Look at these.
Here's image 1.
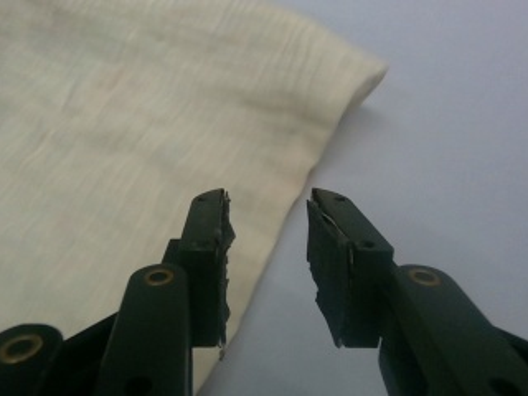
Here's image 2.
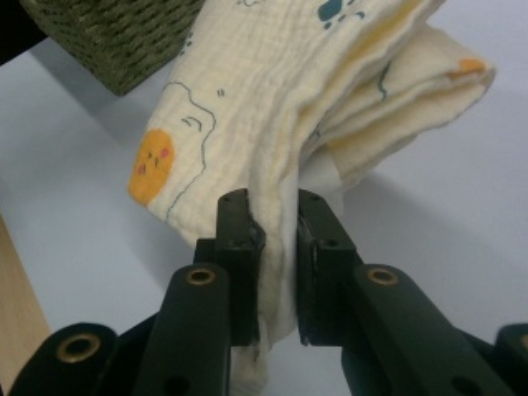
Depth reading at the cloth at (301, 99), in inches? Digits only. 3.6
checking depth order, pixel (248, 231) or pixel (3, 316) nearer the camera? pixel (248, 231)
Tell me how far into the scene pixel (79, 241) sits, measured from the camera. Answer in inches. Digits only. 9.9
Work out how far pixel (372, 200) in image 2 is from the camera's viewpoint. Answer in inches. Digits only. 8.8
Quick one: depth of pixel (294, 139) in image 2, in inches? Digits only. 3.7
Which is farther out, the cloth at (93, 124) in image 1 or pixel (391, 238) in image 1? cloth at (93, 124) in image 1
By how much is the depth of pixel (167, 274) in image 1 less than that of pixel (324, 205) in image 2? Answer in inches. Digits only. 1.0
